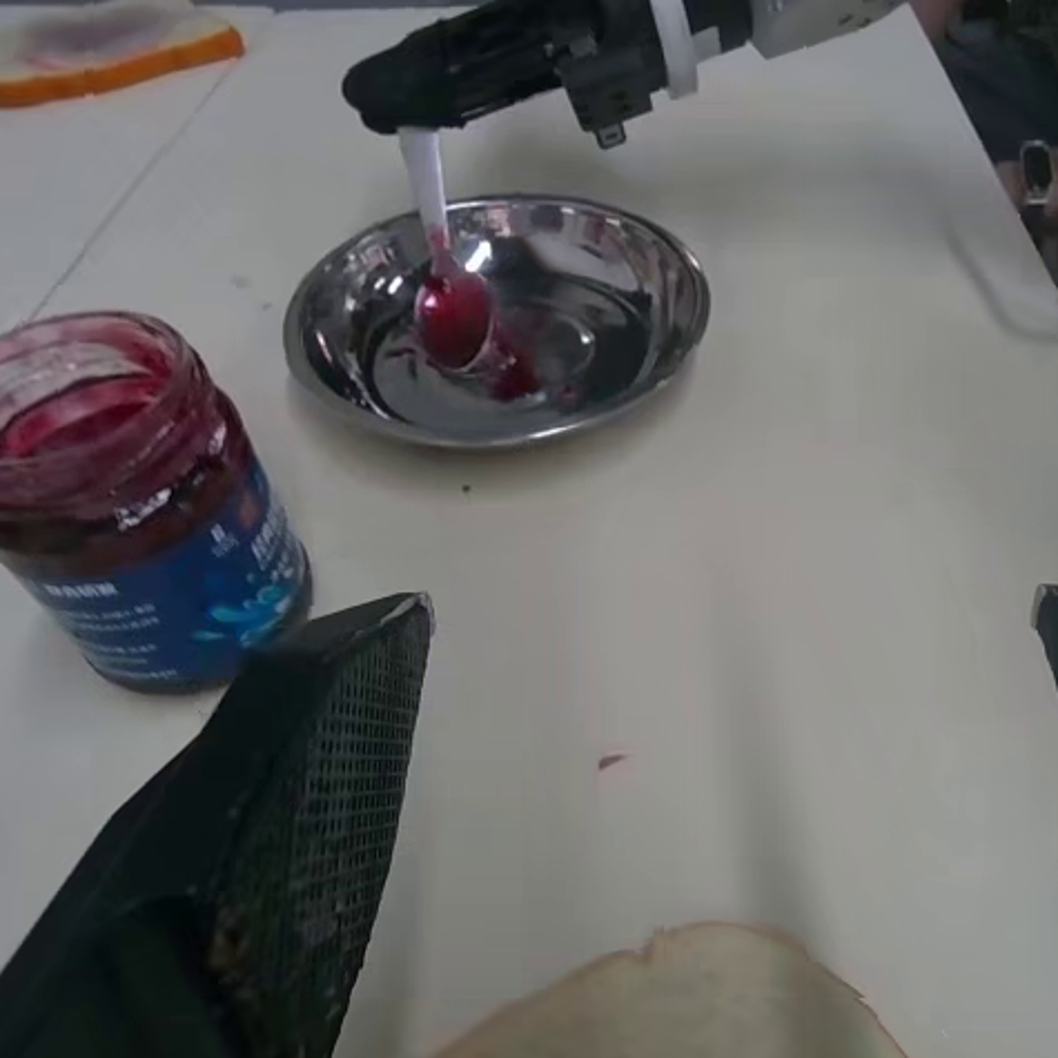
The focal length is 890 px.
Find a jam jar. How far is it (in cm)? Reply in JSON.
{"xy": [108, 477], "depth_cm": 17.4}
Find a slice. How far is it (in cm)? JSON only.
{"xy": [716, 996], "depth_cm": 16.4}
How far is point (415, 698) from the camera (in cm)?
9.9
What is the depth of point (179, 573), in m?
0.19
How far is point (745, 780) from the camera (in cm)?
20.1
